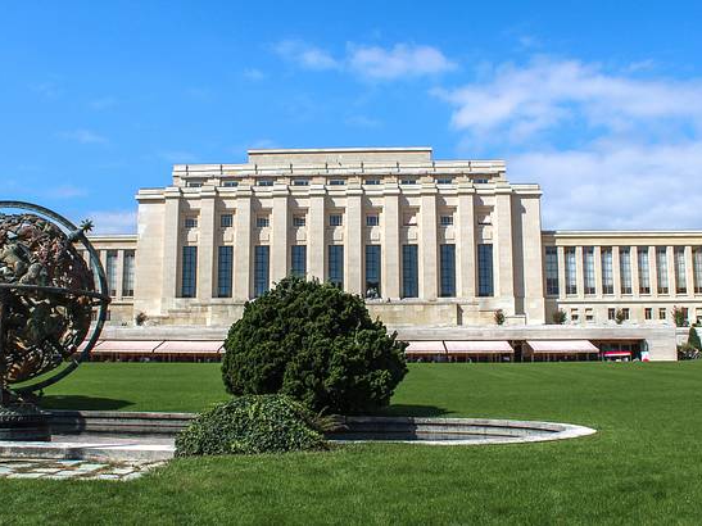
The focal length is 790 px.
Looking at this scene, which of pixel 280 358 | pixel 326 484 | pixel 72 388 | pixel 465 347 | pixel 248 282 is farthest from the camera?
pixel 248 282

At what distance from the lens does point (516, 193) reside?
254ft

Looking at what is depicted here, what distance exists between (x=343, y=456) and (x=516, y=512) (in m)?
3.64

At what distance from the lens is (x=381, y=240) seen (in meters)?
76.8

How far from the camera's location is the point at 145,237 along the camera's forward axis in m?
76.5

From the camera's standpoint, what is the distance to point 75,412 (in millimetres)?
16447

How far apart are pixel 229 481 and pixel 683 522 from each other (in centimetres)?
450

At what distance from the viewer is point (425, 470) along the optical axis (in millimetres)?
9353

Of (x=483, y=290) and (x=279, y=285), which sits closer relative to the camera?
(x=279, y=285)

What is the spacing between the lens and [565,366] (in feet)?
135

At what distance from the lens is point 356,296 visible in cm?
1980

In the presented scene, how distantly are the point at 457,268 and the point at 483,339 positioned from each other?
18.5 m

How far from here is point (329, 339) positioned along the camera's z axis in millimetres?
17760

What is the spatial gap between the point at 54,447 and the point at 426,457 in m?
5.13

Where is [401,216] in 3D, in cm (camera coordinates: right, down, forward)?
(487, -457, 7749)

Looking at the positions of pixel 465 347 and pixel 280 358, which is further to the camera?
pixel 465 347

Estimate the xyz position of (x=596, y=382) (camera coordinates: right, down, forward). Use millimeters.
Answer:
(8910, 4366, 29189)

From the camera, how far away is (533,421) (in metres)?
16.5

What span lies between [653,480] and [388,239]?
67.7m

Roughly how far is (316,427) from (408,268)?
63806mm

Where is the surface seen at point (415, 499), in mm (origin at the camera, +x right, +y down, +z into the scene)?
(623, 2305, 7740)

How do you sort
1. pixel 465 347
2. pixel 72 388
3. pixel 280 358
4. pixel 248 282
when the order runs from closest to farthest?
pixel 280 358 → pixel 72 388 → pixel 465 347 → pixel 248 282
